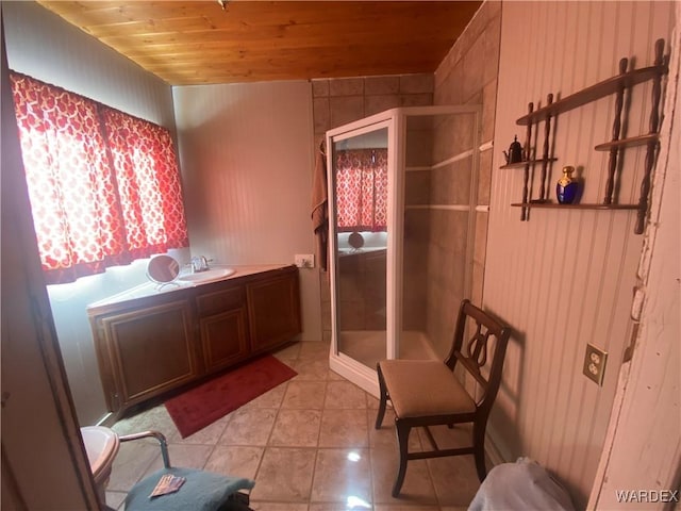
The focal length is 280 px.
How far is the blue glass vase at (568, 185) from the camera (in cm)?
95.9
